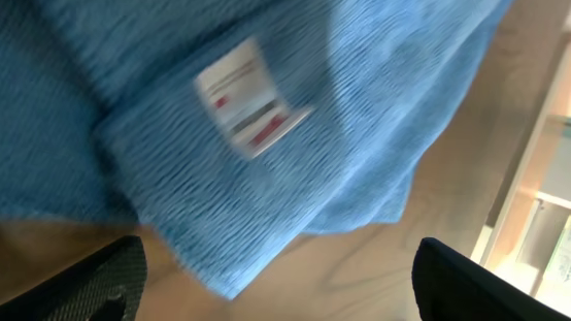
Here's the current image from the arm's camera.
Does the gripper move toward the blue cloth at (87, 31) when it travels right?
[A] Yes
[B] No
[B]
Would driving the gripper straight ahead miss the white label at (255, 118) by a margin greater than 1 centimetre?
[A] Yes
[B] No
[A]
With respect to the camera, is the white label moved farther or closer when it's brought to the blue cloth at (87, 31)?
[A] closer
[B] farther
[A]
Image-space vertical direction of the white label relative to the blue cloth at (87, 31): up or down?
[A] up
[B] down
[B]
